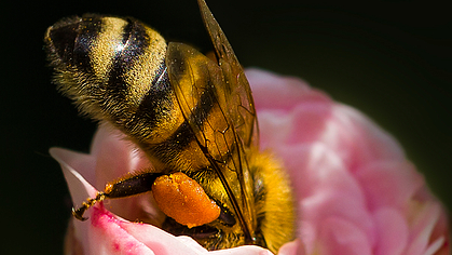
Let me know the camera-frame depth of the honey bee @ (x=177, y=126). About 4.8 cm
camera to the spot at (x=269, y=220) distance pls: About 5.0 cm
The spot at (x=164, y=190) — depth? About 4.9 cm
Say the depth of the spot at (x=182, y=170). About 4.9 cm
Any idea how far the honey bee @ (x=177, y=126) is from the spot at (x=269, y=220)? About 0.5 cm
